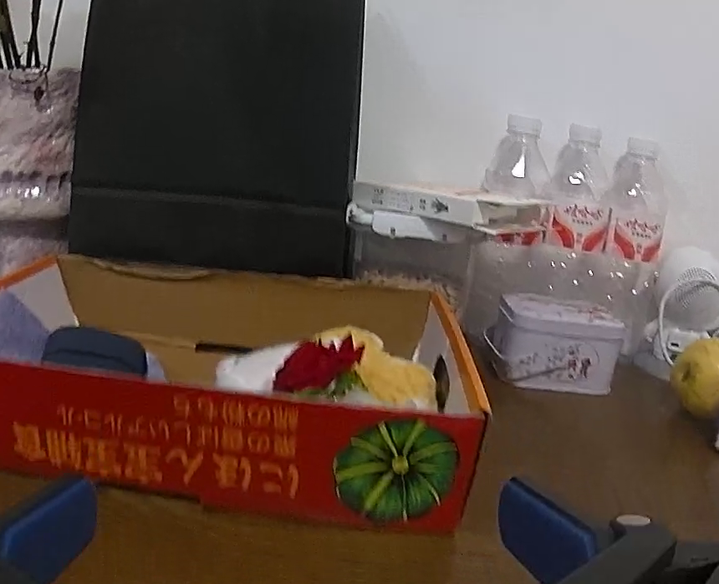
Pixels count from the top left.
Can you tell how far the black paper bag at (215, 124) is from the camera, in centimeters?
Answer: 49.7 cm
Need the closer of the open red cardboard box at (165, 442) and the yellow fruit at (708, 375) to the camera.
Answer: the open red cardboard box
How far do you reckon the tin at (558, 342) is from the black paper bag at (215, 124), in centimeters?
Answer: 33.5 cm
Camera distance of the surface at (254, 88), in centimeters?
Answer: 48.7 cm
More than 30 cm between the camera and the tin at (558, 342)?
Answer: yep
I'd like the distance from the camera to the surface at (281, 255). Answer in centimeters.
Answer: 51.6 cm
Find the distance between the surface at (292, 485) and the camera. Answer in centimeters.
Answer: 28.8 cm
